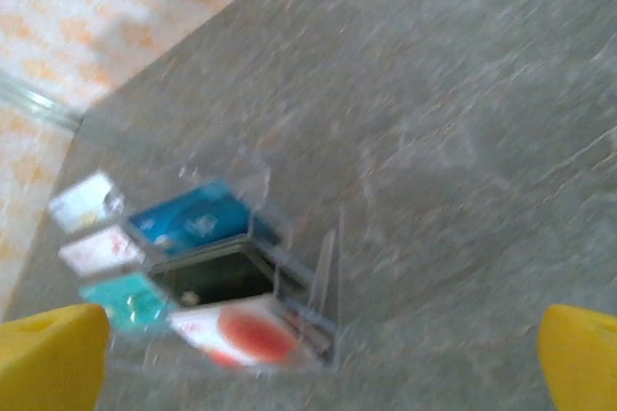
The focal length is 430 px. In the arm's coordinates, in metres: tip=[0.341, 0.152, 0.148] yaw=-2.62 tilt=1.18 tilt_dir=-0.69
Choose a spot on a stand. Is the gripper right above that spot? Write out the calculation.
Stand: at (209, 278)
Going straight down, the gripper lands at: (529, 383)
Offset right in the picture ≈ -0.141 m
Offset up in the picture ≈ 0.058 m
Picture right, in the arm's axes = (cos(yaw), sin(yaw)) = (cos(-2.62), sin(-2.62)) = (-0.867, -0.498)
Picture up, in the arm's axes = (-sin(yaw), cos(yaw)) = (0.498, -0.867)
Move = offset right × picture right + offset up × picture up = -0.141 × (-0.867, -0.498) + 0.058 × (0.498, -0.867) = (0.151, 0.020) m
Goal = tip + move = (0.341, 0.152) + (0.151, 0.020) = (0.492, 0.172) m
Length of the move = √(0.151² + 0.020²) = 0.152 m
Lined up (within 0.02 m)? 0.152 ≥ 0.02, so no
